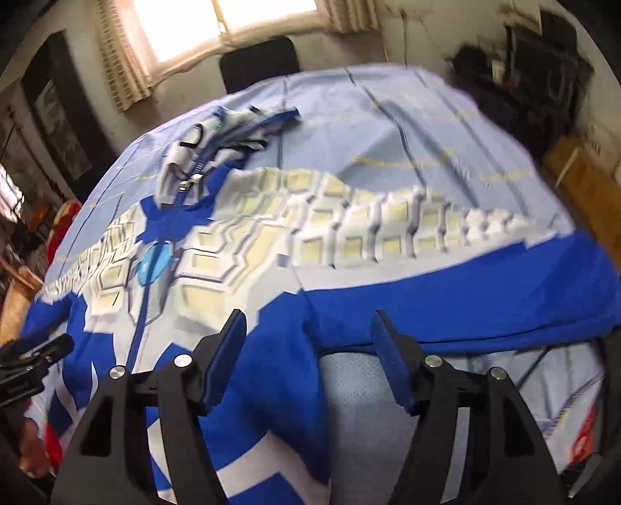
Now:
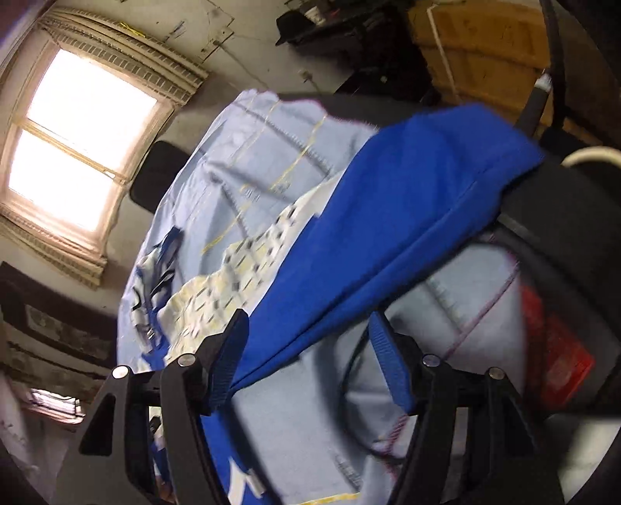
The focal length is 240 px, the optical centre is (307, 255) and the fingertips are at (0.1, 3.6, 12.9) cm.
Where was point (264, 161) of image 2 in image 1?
[457, 146]
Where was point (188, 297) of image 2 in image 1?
[296, 186]
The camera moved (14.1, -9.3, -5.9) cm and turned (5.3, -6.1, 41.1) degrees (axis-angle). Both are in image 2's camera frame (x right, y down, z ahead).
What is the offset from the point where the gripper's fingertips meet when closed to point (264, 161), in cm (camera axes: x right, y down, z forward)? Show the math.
Same point in image 1: (457, 146)
Lens distortion: too large to triangulate
Depth ≈ 29.8 cm
Right of the camera ≈ -5.7 cm
Down from the camera ≈ -12.6 cm
Offset = (right, down, depth) - fingertips = (-5.7, -12.6, 29.8) - (0.1, 3.6, 12.9) = (-5.8, -16.2, 16.9) cm
Between the fingers? no
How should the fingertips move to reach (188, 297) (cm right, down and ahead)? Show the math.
Same point in image 1: (296, 186)
Lens distortion: too large to triangulate
Depth ≈ 29.3 cm
Right of the camera ≈ -16.2 cm
Down from the camera ≈ 5.7 cm
Offset = (right, down, depth) - fingertips = (-16.2, 5.7, 29.3) - (0.1, 3.6, 12.9) = (-16.3, 2.1, 16.4) cm
Between the fingers? no
